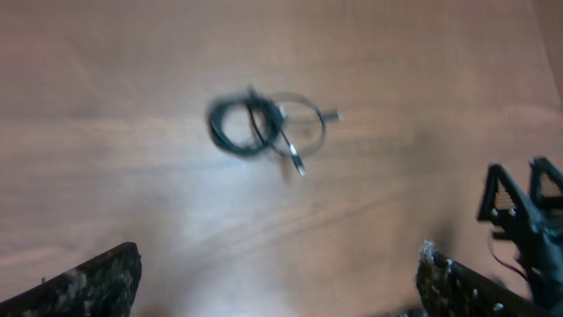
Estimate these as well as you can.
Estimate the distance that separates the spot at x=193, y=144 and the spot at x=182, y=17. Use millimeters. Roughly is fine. Roughly 213 mm.
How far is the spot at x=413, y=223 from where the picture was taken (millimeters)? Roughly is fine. Roughly 549 mm.
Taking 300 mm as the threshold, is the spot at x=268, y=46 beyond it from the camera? Yes.
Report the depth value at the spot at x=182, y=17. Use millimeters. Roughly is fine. Roughly 461 mm.
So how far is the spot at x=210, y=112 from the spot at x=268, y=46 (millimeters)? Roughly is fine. Roughly 164 mm.
